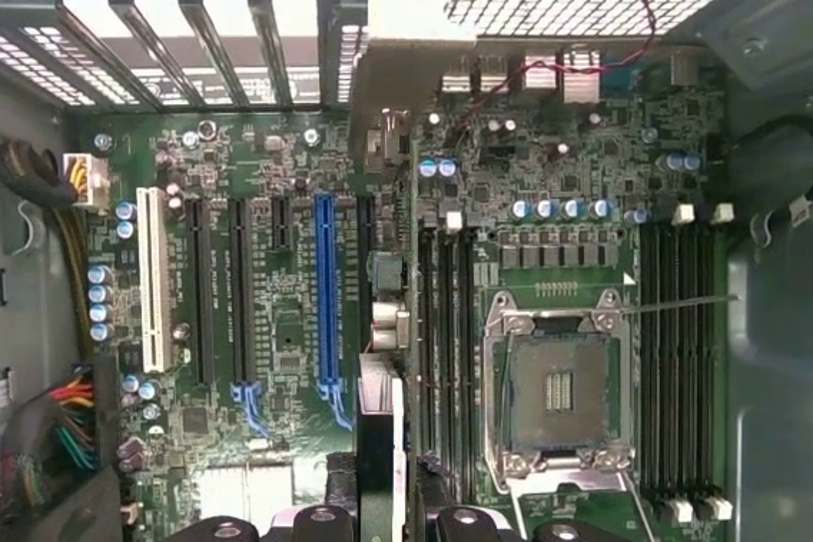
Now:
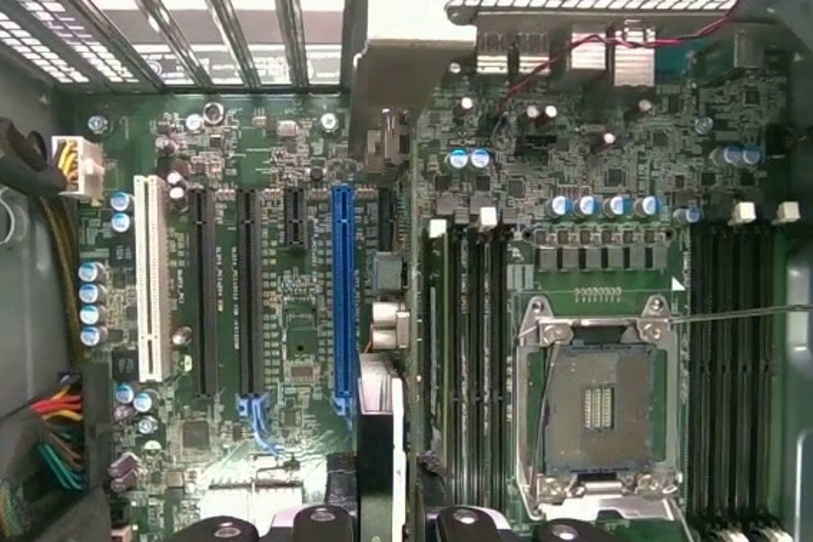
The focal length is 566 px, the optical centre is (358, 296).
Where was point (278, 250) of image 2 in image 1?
[267, 253]
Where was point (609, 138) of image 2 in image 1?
[562, 148]
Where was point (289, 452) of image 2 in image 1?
[280, 434]
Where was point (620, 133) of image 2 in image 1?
[574, 143]
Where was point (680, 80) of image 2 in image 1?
[628, 95]
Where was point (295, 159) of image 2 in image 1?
[281, 170]
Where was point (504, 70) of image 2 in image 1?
[467, 89]
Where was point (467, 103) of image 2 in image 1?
[434, 118]
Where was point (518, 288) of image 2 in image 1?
[485, 284]
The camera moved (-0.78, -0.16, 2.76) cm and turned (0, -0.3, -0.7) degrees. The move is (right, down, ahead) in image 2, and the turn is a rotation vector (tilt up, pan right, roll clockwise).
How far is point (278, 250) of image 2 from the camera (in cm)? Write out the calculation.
Same point in image 1: (267, 253)
Lens distortion: small
Without the rotation = (267, 253) rotated by (0, 0.3, 0.7) degrees = (271, 252)
Shift in x = 271 − 278 = -7 px, too small to triangulate
Depth by eye ≈ 24.8 cm
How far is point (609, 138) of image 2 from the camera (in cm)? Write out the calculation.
Same point in image 1: (562, 148)
Lens distortion: small
Without the rotation = (562, 148) rotated by (0, 0.3, 0.7) degrees = (567, 150)
Shift in x = 567 − 609 = -42 px
Pixels from centre = 567 − 358 = 209 px
Depth = (focal length × move right − pixels from centre × move ahead) / shift = (566 × (-0.78) − 209 × 2.76) / (-42) = (-441.48 − 576.84) / (-42) = -1018.32 / (-42) = 24.2 cm
